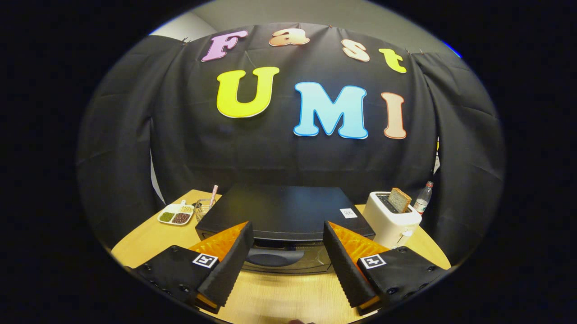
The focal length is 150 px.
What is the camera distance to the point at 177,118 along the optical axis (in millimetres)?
568

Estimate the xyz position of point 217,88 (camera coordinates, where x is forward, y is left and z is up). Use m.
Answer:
(0.552, 0.377, 0.435)

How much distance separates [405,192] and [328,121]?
2.316 feet

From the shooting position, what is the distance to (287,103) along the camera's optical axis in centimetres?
58.3

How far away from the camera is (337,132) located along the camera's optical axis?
0.61 metres

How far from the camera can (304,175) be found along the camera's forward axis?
658 mm

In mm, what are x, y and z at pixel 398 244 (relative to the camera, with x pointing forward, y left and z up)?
(248, -287, -249)

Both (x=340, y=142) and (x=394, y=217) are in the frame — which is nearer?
(x=394, y=217)

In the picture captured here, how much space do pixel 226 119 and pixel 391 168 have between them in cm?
89.4

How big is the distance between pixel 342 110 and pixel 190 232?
81.5 centimetres

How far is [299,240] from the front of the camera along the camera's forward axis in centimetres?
19.7

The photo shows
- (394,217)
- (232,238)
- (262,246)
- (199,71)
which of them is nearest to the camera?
(232,238)

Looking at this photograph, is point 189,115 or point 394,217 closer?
point 394,217

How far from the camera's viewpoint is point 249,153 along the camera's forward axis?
630 millimetres

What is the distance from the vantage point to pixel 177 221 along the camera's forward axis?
0.34 m

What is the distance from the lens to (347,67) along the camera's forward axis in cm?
53.4

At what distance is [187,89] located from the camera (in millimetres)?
536

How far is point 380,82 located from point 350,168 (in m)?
0.57

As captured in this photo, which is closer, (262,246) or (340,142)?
(262,246)

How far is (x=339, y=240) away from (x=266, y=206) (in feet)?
0.73

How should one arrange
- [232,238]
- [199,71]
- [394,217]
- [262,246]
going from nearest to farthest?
[232,238] → [262,246] → [394,217] → [199,71]

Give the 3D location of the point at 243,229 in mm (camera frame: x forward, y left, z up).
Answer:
(119, 47, -71)

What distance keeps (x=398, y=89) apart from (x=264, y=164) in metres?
0.90
